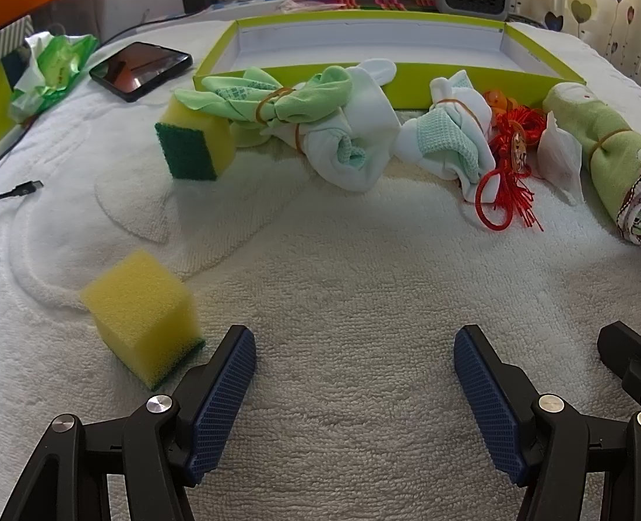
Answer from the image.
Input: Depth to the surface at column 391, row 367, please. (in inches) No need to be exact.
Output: 5
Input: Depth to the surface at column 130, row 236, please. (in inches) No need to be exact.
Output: 6
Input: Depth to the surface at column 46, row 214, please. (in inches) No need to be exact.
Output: 7
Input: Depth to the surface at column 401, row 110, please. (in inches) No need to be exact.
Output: 8
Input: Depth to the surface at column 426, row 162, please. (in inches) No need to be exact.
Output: 6
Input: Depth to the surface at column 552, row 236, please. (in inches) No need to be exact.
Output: 6
